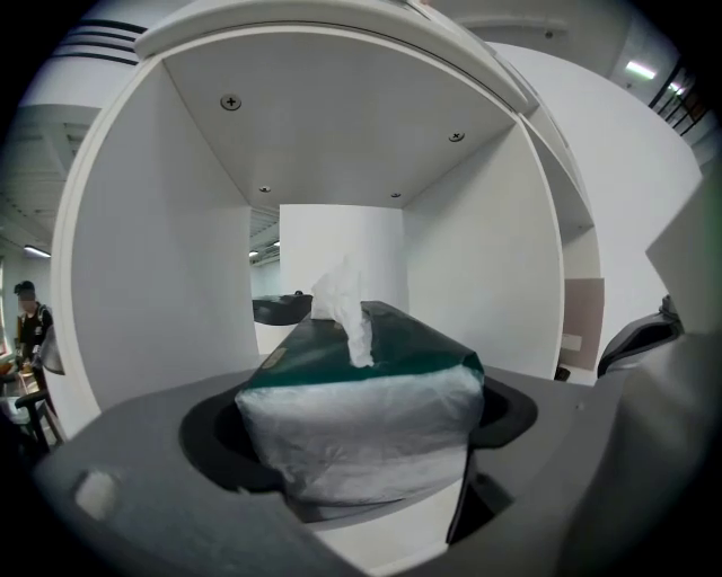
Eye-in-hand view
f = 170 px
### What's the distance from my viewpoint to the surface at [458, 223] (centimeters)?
17.4 cm.

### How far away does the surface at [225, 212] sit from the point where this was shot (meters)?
0.142 m.

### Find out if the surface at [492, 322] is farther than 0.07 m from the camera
Yes.

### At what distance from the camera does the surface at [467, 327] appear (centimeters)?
17.5 cm.

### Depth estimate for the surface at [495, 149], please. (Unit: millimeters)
108 mm.

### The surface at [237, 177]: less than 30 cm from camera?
Yes.

